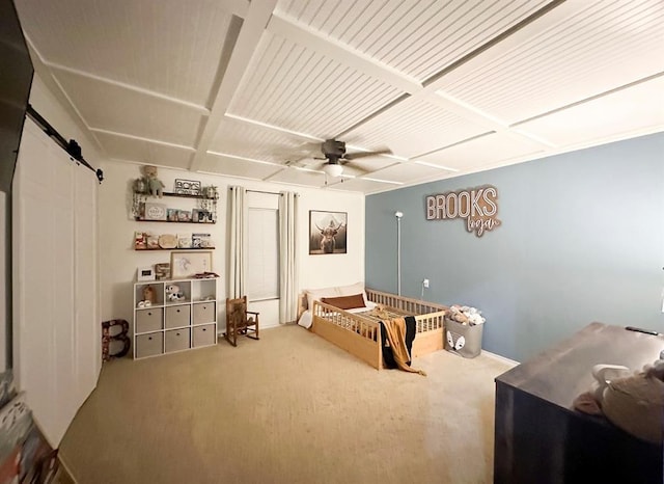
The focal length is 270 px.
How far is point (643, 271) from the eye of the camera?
8.08ft

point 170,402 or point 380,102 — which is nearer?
point 380,102

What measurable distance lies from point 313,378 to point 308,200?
311cm

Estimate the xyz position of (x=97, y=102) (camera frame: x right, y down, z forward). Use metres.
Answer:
(-1.78, -1.06, 2.03)

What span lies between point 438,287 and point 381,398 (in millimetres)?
2163

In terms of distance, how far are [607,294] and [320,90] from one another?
10.9 feet

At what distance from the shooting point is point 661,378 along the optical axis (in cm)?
97

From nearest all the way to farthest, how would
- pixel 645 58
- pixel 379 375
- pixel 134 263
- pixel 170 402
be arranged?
pixel 645 58 < pixel 170 402 < pixel 379 375 < pixel 134 263

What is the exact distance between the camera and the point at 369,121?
7.63 feet

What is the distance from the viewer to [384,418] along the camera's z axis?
7.58 ft

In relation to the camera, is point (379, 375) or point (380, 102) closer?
point (380, 102)

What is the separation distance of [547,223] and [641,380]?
2566mm

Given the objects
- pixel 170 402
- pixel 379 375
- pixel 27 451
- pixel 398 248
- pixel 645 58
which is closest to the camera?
pixel 27 451

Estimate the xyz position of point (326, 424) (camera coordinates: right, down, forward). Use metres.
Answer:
(-0.05, 1.52, 2.23)

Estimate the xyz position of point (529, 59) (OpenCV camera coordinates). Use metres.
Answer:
(1.14, -1.05, 1.54)

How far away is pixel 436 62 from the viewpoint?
1572 mm

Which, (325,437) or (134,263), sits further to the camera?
(134,263)

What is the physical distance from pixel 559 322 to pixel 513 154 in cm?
197

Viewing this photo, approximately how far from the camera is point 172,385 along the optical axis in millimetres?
2797

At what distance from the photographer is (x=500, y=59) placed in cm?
154

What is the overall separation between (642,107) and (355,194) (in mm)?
4034

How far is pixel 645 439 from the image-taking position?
3.18 ft

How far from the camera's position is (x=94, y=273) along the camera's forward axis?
2.79 metres
